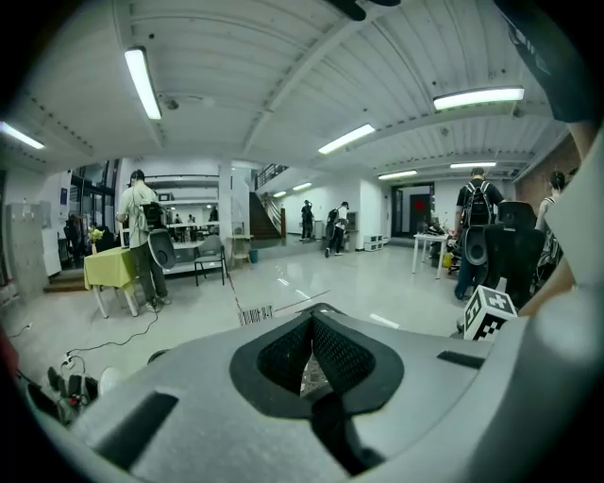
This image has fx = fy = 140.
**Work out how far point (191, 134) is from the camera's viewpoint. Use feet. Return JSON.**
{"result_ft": 6.4}

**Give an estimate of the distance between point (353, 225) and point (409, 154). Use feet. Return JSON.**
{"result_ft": 8.7}

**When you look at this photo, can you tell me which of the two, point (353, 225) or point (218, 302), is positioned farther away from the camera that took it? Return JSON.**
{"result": "point (353, 225)"}

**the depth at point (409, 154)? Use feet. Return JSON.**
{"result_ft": 9.7}

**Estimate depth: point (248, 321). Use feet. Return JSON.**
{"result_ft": 0.9}

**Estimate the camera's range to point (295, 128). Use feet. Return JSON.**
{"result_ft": 7.8}

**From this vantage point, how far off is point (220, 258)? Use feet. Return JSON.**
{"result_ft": 6.7}

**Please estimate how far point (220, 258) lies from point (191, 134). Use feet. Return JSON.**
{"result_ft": 8.5}

